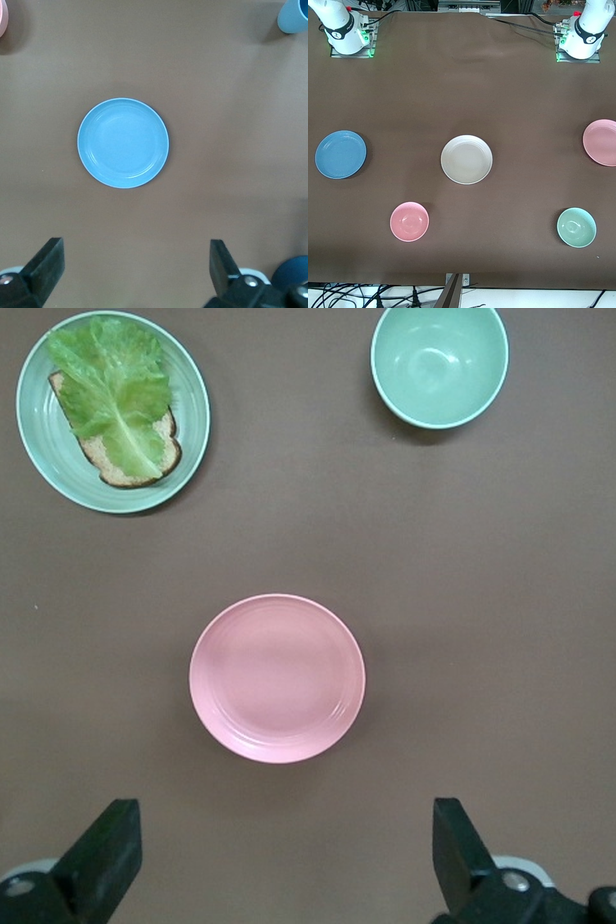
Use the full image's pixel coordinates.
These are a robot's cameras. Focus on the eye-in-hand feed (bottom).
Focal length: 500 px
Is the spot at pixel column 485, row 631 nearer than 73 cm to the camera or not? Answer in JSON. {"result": true}
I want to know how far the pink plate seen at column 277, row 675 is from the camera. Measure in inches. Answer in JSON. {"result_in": 23.1}
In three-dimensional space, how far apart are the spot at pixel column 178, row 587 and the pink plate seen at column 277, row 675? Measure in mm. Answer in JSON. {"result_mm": 154}
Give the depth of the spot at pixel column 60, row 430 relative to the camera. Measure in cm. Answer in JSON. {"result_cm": 53.8}
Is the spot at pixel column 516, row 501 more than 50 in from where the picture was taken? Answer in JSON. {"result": false}
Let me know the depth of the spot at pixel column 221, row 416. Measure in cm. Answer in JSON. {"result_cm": 54.4}
